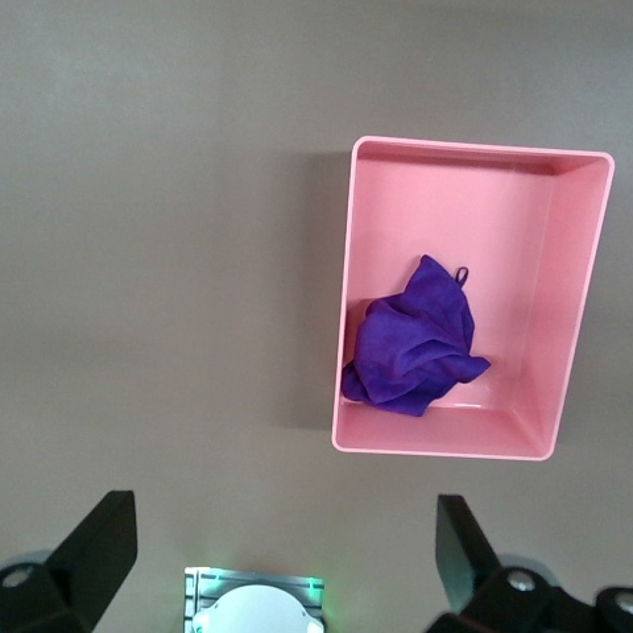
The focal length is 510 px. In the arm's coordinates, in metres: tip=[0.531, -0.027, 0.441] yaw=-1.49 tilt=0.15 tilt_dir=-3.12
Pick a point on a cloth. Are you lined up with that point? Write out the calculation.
Cloth: at (417, 332)
Where the gripper would land: (315, 268)
Error right in the image ≈ 0.111 m
Error up in the image ≈ -0.061 m
Image right, in the arm's axes = (cos(yaw), sin(yaw)) = (cos(-1.49), sin(-1.49)) = (0.081, -0.997)
Image up, in the arm's axes = (-sin(yaw), cos(yaw)) = (0.997, 0.081)
Move = error right × image right + error up × image up = 0.111 × (0.081, -0.997) + (-0.061) × (0.997, 0.081) = (-0.052, -0.116) m
New position = tip + move = (0.531, -0.027) + (-0.052, -0.116) = (0.479, -0.143) m
Distance to move = √((-0.052)² + (-0.116)²) = 0.127 m
Lined up (within 0.02 m)? 0.127 ≥ 0.02, so no
